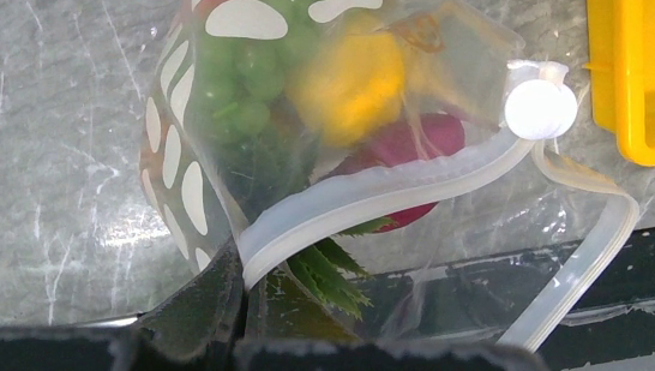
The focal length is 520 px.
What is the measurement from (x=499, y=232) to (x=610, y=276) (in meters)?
0.104

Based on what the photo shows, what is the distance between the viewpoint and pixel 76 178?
0.365m

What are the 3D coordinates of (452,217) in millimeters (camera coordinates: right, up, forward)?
(95, -25, 412)

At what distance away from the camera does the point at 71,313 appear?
1.307ft

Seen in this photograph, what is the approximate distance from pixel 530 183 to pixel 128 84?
0.307 meters

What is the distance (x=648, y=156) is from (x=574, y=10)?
0.112 meters

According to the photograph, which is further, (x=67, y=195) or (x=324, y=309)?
(x=67, y=195)

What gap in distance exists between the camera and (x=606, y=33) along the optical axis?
35.2 cm

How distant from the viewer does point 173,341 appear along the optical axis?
7.1 cm

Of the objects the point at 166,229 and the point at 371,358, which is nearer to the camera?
the point at 371,358

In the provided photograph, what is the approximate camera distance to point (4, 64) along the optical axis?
1.100 feet

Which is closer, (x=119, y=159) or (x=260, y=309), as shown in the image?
(x=260, y=309)

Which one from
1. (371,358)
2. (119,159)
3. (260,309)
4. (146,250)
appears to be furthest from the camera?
(146,250)

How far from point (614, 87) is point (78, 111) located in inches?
14.09

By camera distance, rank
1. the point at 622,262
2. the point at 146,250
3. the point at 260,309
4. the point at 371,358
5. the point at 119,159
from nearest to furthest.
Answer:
the point at 371,358
the point at 260,309
the point at 119,159
the point at 146,250
the point at 622,262

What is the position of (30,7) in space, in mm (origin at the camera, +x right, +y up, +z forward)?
(-200, 120, 327)

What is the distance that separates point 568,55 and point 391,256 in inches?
7.61

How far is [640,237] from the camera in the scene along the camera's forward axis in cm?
43.6

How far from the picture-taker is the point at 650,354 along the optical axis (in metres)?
0.468

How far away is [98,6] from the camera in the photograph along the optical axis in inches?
13.07

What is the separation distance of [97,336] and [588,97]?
421mm

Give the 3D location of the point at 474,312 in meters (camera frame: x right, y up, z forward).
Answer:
(0.118, -0.103, 0.435)

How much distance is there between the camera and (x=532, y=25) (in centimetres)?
37.3
